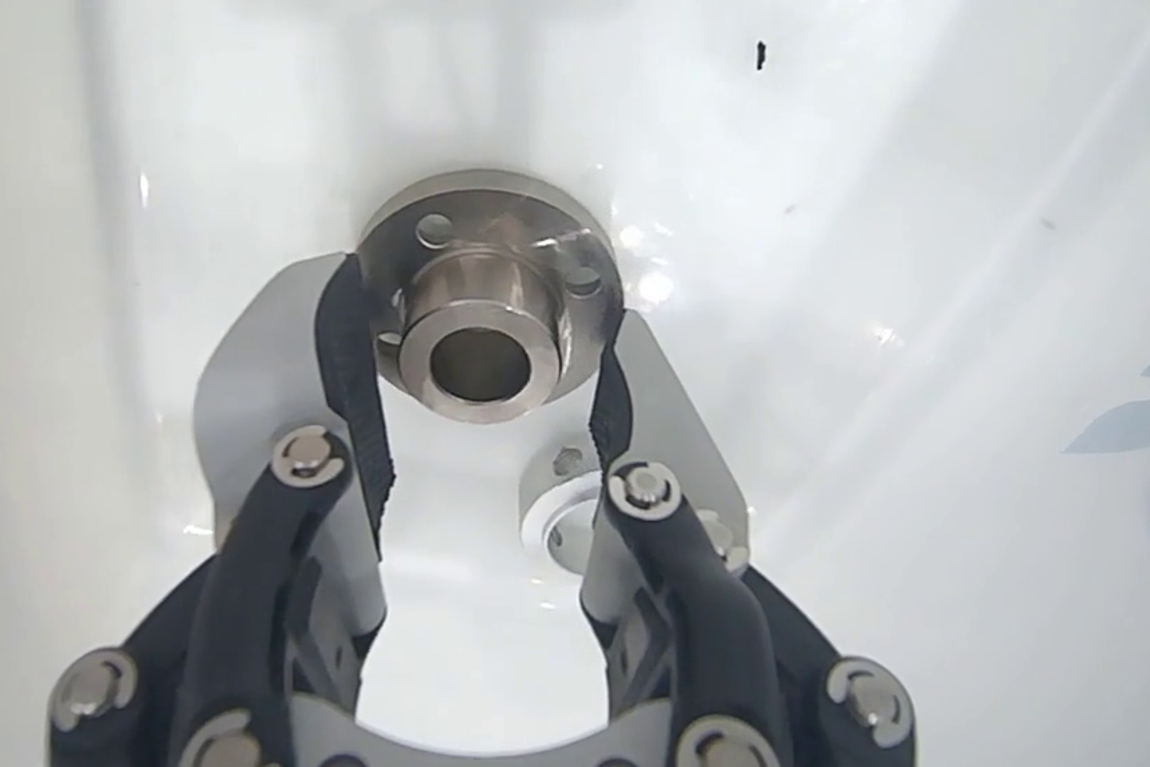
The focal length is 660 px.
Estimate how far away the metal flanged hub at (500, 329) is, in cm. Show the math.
Actual span ≈ 4.6 cm
Endpoints: (471, 170), (516, 416)
Span in pixels = √((516 − 471)² + (416 − 170)²) = 250 px
Depth = focal length × actual span ÷ span in pixels = 660 × 4.6 ÷ 250 = 12.1 cm
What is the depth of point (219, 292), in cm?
14.1
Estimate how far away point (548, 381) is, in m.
0.122
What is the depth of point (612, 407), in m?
0.113
